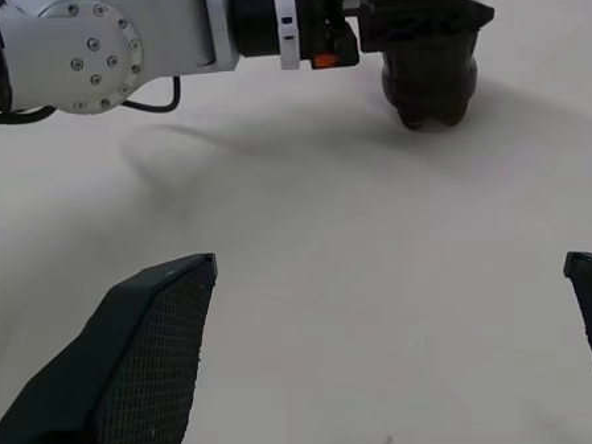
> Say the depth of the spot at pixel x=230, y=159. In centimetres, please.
37.1
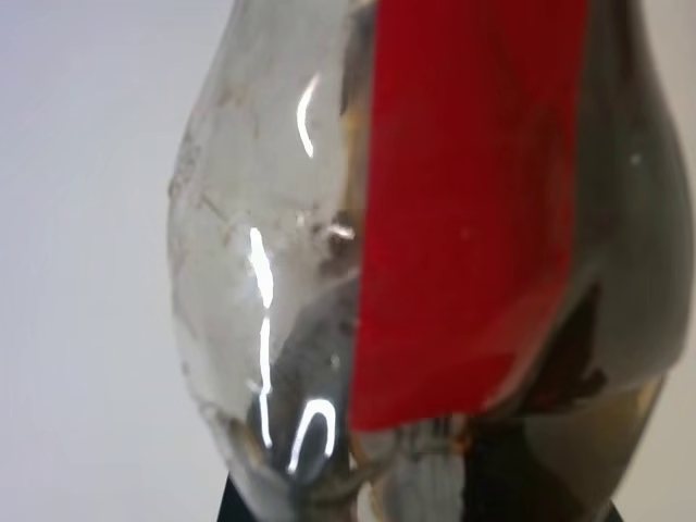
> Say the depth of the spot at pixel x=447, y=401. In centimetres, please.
13.4
